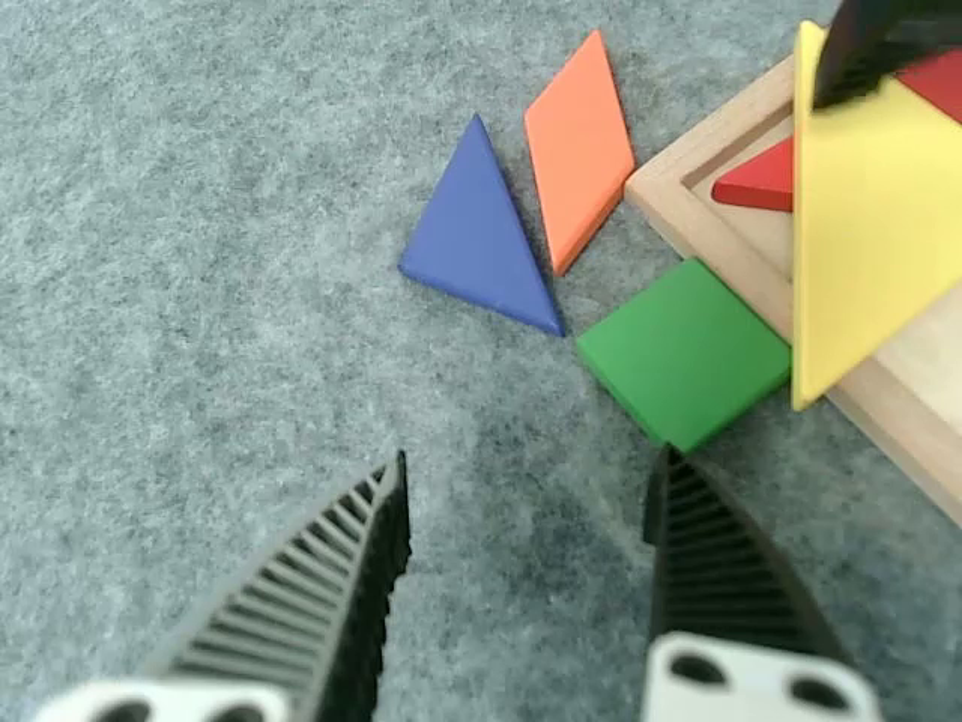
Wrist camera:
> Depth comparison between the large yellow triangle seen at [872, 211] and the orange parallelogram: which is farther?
The orange parallelogram.
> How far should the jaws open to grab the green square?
Around 0.036 meters.
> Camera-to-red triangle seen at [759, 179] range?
Around 0.164 meters.
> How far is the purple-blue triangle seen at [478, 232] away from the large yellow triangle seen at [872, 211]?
Around 0.089 meters.
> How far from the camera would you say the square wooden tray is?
Around 0.171 meters.
